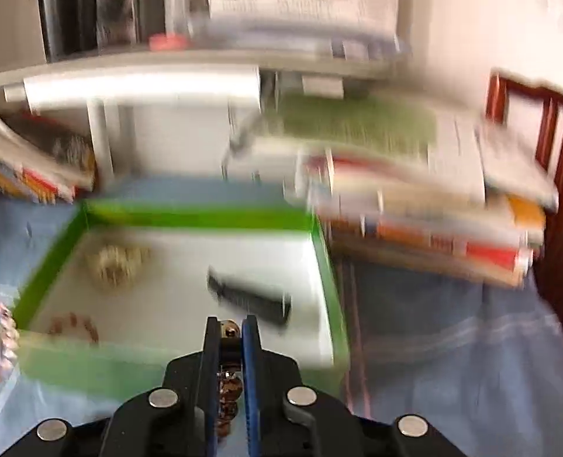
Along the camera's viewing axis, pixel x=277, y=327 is 337 millimeters out.
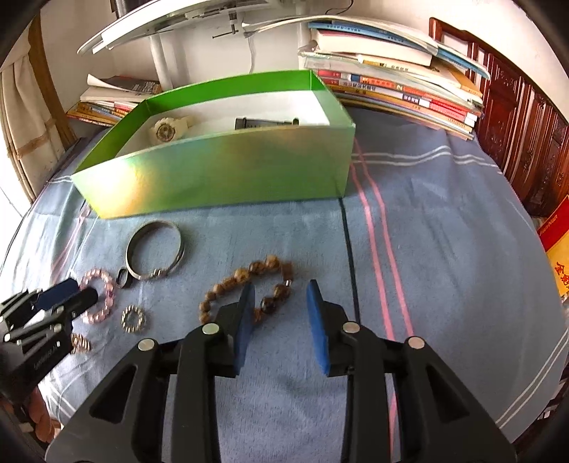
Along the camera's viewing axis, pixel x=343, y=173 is 170 millimeters out.
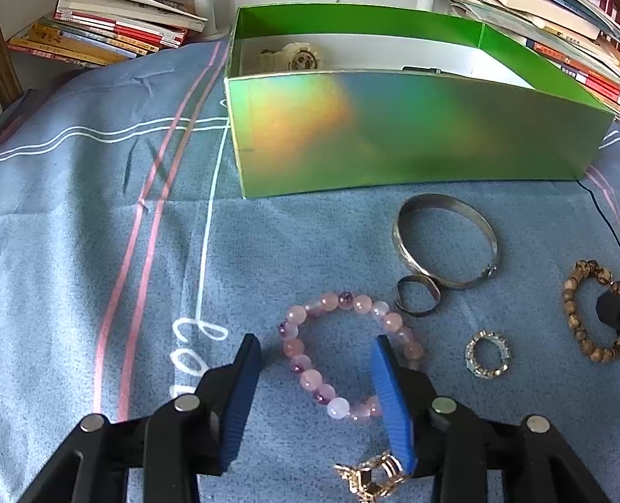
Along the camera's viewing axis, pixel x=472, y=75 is 317 millimeters out.
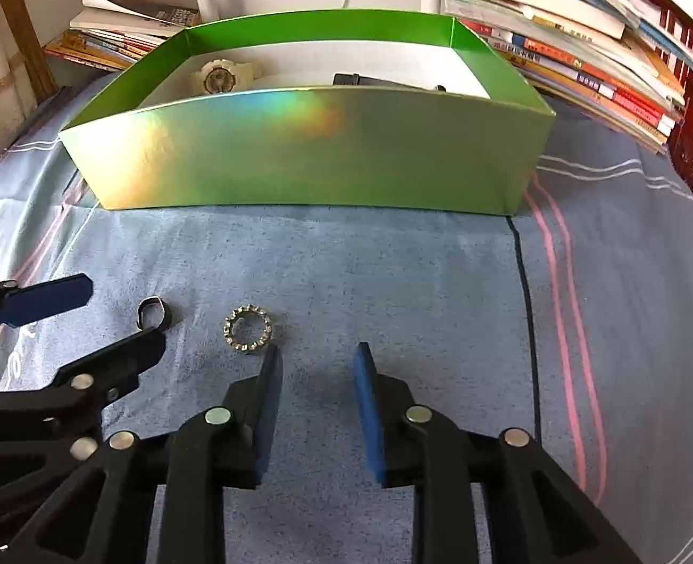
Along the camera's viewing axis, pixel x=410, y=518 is 99 millimeters out.
